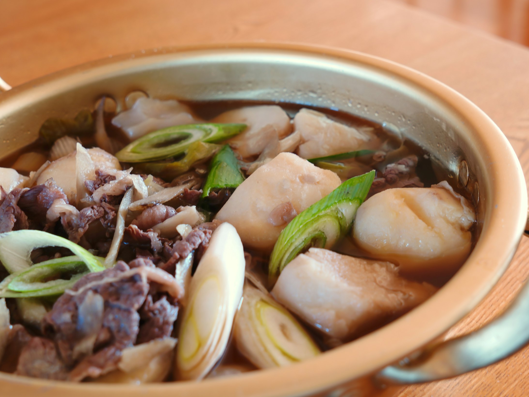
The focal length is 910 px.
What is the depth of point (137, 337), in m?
0.294
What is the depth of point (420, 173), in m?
0.390
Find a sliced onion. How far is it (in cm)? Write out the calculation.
Location: (210, 306)
Edge pixels: (190, 378), (231, 226)
Size in the image = √((231 − 190)² + (378 − 226)²) = 157 px
Actual size ≈ 5.3 cm
Distance from the camera = focal length × actual size / size in the image = 910 × 5.3 / 157 = 30.7 cm
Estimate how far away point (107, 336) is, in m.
0.289
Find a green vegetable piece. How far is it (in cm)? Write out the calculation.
Location: (176, 141)
Edge pixels: (116, 156), (245, 125)
Size in the image = √((245 − 116)² + (156 − 125)²) = 133 px
Actual size ≈ 5.9 cm
Distance from the camera = focal length × actual size / size in the image = 910 × 5.9 / 133 = 40.4 cm
